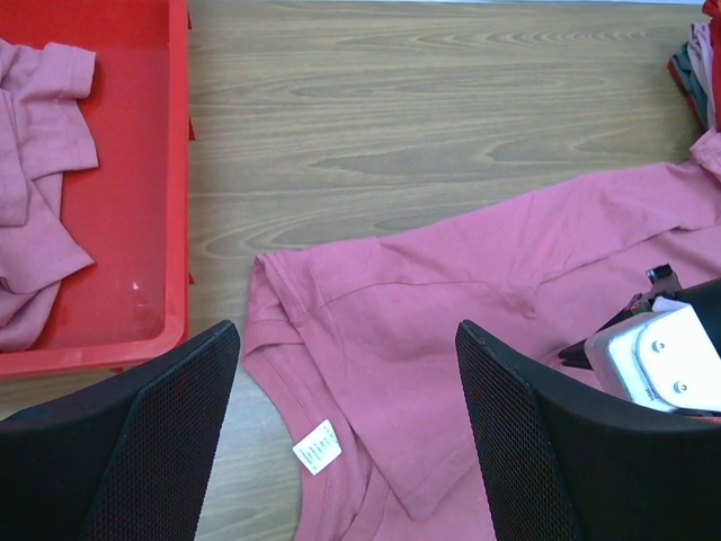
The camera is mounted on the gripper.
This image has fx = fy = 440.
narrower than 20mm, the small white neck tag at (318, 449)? no
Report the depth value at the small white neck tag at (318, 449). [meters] 0.328
